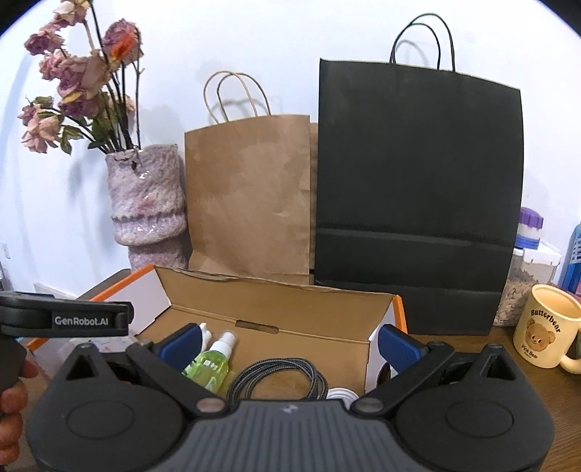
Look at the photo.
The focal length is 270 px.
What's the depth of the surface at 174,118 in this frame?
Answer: I'd say 407 mm.
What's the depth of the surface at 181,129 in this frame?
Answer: I'd say 413 mm.
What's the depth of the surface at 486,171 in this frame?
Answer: I'd say 236 mm.
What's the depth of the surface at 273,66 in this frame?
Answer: I'd say 343 mm.
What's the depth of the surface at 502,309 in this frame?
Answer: I'd say 296 mm.
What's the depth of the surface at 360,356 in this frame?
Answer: I'd say 288 mm.
